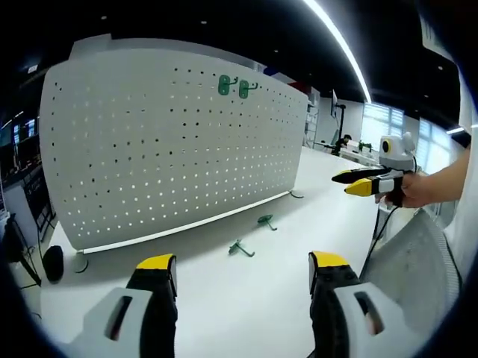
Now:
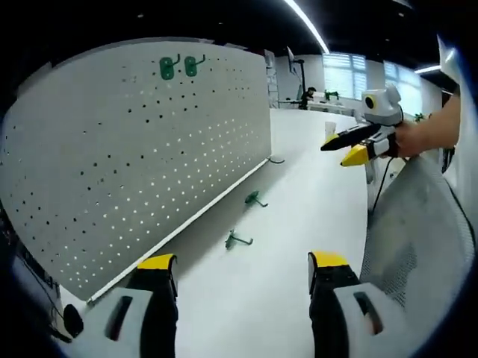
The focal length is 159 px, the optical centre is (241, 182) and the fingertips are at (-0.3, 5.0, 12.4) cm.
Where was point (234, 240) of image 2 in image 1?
[238, 249]
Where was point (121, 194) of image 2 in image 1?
[141, 177]
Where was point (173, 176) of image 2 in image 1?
[193, 179]
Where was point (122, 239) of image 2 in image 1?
[127, 215]
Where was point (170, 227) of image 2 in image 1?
[175, 223]
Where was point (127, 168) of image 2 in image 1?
[154, 157]
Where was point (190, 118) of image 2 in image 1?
[232, 133]
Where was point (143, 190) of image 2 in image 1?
[161, 181]
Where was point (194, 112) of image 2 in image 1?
[236, 129]
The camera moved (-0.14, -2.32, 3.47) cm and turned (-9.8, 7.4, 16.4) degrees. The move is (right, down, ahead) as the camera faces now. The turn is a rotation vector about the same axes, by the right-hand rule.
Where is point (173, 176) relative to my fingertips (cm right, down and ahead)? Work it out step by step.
In image 1: (193, 179)
Lens distortion: small
Corrected for the turn = (193, 179) rotated by (9.8, -7.4, -16.4) degrees = (166, 169)
Shift in x = 166 - 173 = -7 px, too small to triangulate
Estimated depth ~ 27.5 cm
Right of the camera ~ -12.5 cm
Down from the camera ~ -1.1 cm
Offset = (right, down, depth) - fingertips = (-12.5, -1.1, 27.5) - (-0.3, 5.0, 12.4) = (-12.2, -6.1, 15.1) cm
Is that point where the fingertips would close? no
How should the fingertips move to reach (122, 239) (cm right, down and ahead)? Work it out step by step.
In image 1: (127, 215)
Lens distortion: too large to triangulate
Estimated depth ~ 20.5 cm
Right of the camera ~ -20.9 cm
Down from the camera ~ 10.1 cm
Offset = (right, down, depth) - fingertips = (-20.9, 10.1, 20.5) - (-0.3, 5.0, 12.4) = (-20.6, 5.1, 8.1) cm
Is that point where the fingertips would close? no
